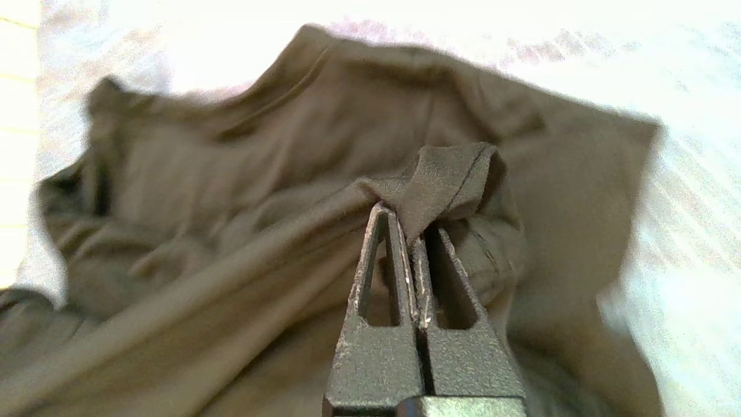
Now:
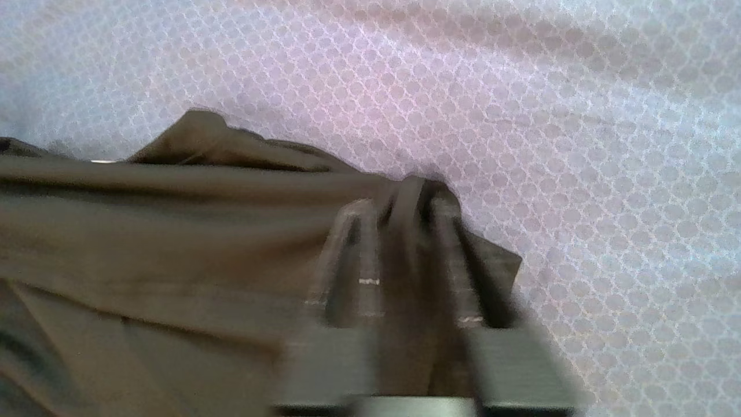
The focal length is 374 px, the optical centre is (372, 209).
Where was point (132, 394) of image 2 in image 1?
[281, 269]
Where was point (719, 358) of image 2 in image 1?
out of view
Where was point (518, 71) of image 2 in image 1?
out of view
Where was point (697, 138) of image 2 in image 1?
out of view
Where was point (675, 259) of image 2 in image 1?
out of view
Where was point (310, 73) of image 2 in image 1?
out of view
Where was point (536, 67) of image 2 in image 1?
out of view
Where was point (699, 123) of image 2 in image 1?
out of view
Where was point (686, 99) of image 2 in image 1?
out of view
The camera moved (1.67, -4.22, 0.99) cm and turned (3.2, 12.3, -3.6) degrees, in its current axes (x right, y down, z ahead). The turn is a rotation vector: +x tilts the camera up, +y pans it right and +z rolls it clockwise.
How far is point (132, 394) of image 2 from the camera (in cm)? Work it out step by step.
In image 1: (281, 269)
Lens distortion: small
With the camera's turn undone = (281, 269) rotated by (-3.2, -12.3, 3.6) degrees = (183, 288)
Shift in y = 288 - 394 = -106 px
Pixels from centre = 288 - 209 = 79 px
Depth = (focal length · move down - pixels from centre · move ahead) / shift = (374 · (-4.22) - 79 · 0.99) / (-106) = (-1578.28 - 78.21) / (-106) = -1656.49 / (-106) = 15.6 cm
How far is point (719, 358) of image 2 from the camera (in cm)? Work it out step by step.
In image 1: out of view, so can't triangulate
Depth ≈ 14.1 cm
